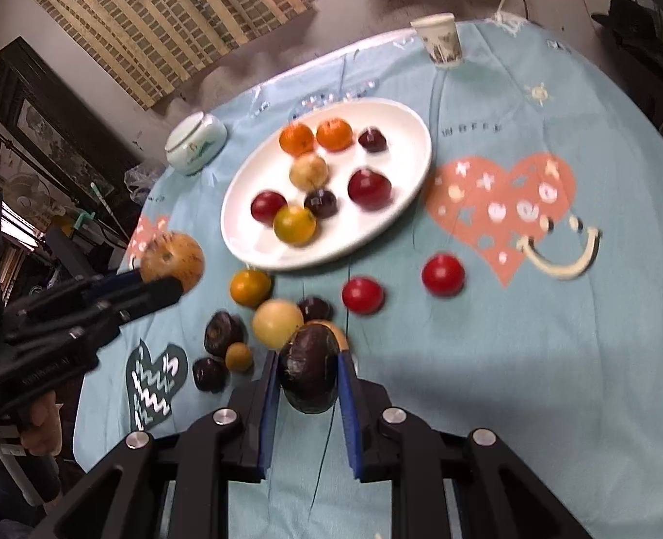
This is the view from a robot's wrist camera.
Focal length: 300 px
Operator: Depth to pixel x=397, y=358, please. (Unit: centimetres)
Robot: 21.1 cm.
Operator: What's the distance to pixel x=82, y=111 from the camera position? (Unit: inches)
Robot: 40.1 in.
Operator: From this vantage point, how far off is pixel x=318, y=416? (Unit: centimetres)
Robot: 21.1 cm.
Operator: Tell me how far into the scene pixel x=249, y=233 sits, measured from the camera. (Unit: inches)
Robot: 13.3 in.
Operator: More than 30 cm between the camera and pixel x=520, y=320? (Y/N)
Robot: N.
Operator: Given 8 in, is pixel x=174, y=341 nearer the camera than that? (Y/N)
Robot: N.
